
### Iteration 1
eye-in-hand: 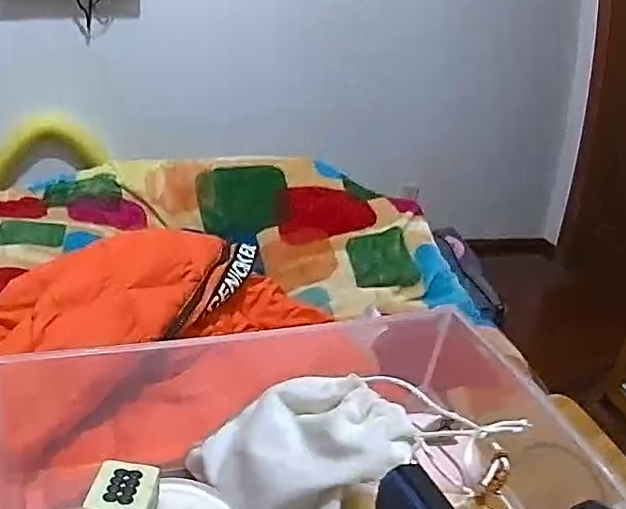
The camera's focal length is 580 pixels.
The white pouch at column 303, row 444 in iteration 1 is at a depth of 0.25 m.
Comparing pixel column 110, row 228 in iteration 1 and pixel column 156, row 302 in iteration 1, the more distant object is pixel column 110, row 228 in iteration 1.

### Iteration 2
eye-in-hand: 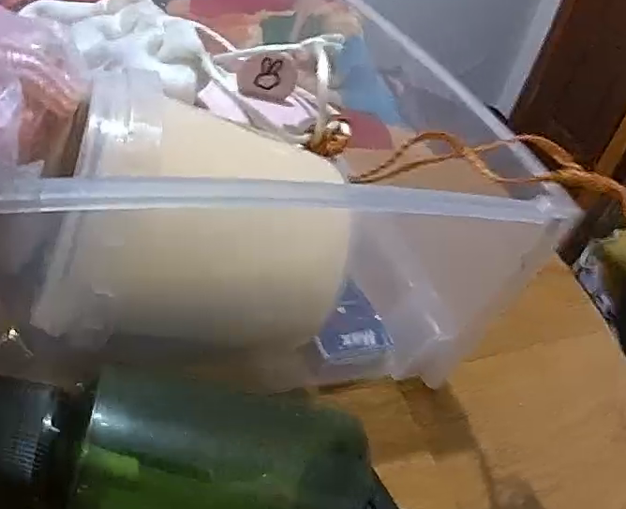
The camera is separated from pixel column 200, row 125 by 0.12 m.
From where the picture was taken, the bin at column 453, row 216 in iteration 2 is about 0.12 m away.
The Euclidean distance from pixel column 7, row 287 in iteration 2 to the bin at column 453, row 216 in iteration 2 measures 0.09 m.
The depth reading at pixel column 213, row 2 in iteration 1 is 1.63 m.
